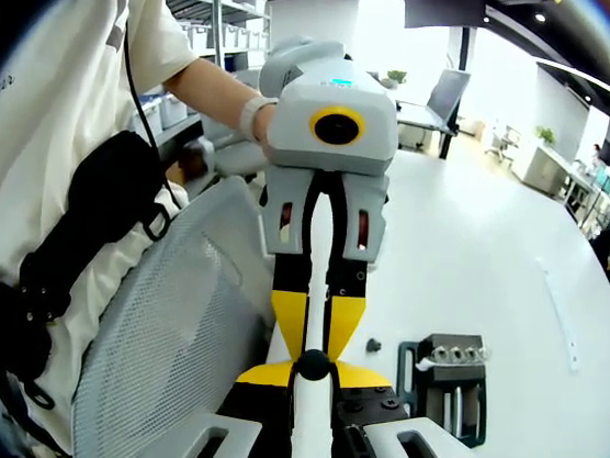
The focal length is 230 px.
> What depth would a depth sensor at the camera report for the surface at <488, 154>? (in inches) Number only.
125
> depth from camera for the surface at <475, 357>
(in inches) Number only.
7
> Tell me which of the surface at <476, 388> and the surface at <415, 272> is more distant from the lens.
surface at <415, 272>
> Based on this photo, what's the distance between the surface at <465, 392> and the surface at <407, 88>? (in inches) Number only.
156
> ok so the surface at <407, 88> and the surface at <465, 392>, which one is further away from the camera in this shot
surface at <407, 88>
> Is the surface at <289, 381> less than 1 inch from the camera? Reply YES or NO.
NO
